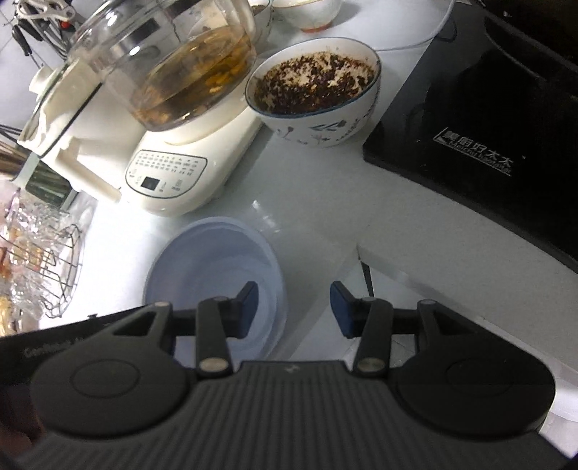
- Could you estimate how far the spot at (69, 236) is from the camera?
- 0.314 m.
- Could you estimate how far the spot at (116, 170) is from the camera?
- 0.299 m.
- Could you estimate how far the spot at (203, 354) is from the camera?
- 0.060 m.
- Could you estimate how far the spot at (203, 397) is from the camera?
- 0.044 m.
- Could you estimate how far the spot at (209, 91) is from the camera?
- 0.213 m.
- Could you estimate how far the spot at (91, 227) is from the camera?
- 0.325 m.
